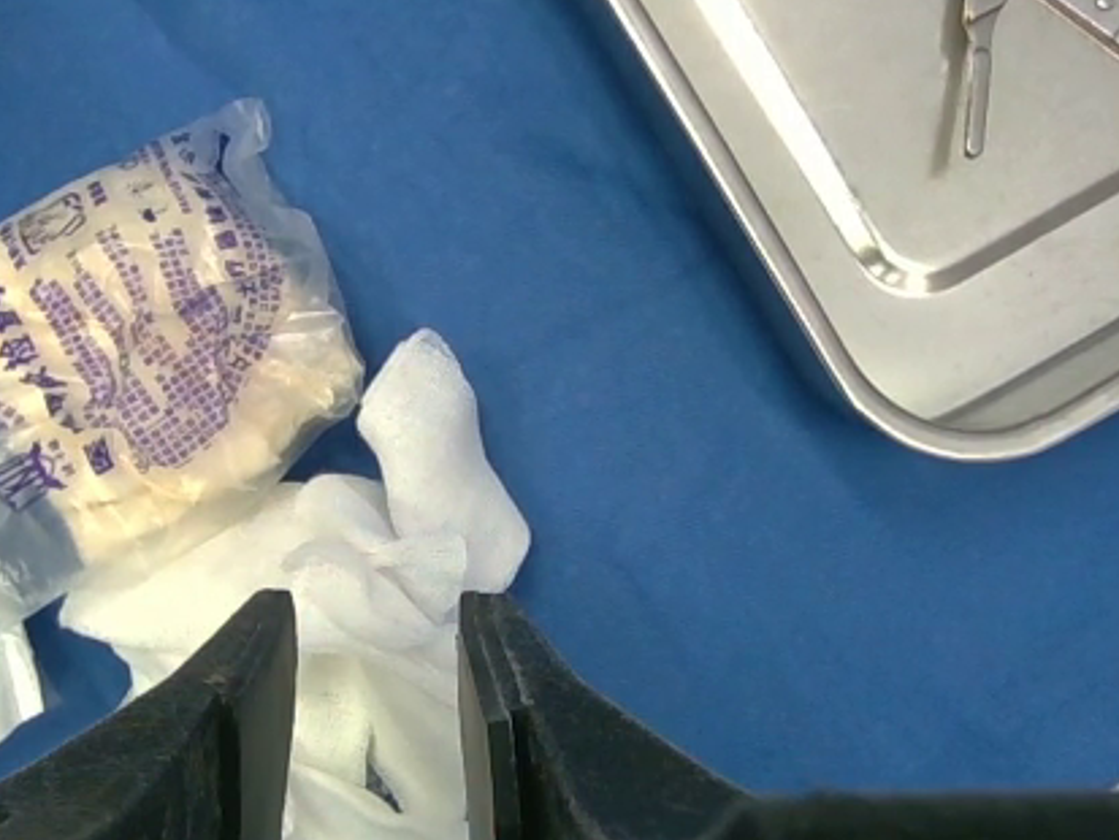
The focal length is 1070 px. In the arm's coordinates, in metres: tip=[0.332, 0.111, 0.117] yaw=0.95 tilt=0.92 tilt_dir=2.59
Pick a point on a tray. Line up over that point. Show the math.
Tray: at (995, 299)
Spot straight below the gripper: (403, 590)
Offset right in the image ≈ 0.128 m
Offset up in the image ≈ 0.061 m
Image right, in the arm's axes = (cos(yaw), sin(yaw)) = (cos(0.95), sin(0.95)) = (0.582, 0.813)
Image up, in the arm's axes = (-sin(yaw), cos(yaw)) = (-0.813, 0.582)
Move = offset right × image right + offset up × image up = 0.128 × (0.582, 0.813) + 0.061 × (-0.813, 0.582) = (0.025, 0.140) m
Target = tip + move = (0.332, 0.111) + (0.025, 0.140) = (0.357, 0.251) m
Length of the move = √(0.025² + 0.140²) = 0.142 m
Lined up before moving (within 0.02 m)? 0.142 ≥ 0.02, so no
